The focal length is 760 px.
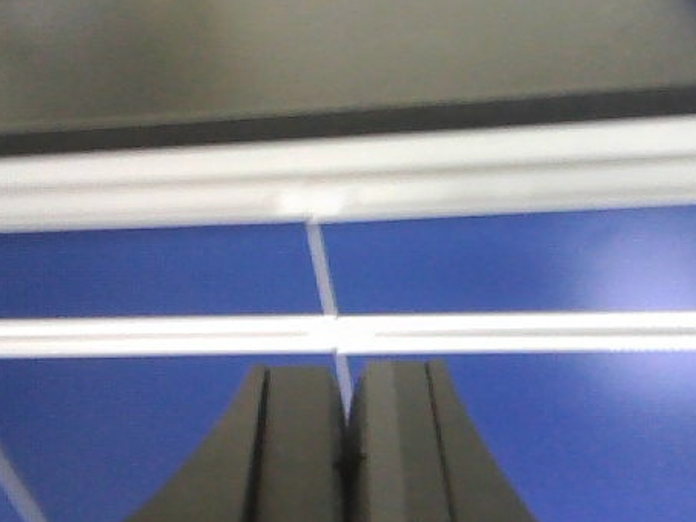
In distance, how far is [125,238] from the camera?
0.584 m

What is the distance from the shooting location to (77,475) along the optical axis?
779 millimetres

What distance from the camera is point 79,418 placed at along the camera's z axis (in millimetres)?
721

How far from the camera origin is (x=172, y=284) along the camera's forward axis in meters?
0.610

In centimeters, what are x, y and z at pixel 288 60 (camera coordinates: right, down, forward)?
(-4.4, -14.7, 54.9)

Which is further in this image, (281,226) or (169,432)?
(169,432)

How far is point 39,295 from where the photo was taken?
63.1cm

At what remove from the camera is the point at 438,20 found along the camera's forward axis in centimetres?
56.6

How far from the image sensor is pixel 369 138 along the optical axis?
0.502 meters

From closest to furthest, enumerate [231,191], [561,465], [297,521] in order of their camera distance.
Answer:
[297,521], [231,191], [561,465]

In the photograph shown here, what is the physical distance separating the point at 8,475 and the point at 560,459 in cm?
54.7

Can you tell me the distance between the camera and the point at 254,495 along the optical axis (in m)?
0.090

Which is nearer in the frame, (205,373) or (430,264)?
(430,264)

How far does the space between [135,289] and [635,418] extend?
432 millimetres

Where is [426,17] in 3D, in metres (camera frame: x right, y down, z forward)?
(0.060, -0.187, 0.574)

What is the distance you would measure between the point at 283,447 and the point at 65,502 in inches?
31.55

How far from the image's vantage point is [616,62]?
47.9cm

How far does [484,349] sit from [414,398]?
523mm

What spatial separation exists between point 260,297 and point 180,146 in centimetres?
14.7

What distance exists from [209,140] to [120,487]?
434 millimetres

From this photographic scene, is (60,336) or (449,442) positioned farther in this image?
(60,336)

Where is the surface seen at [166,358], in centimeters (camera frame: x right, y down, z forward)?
(-15.6, 8.4, 66.0)

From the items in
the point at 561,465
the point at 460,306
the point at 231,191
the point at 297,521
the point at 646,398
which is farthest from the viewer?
the point at 561,465
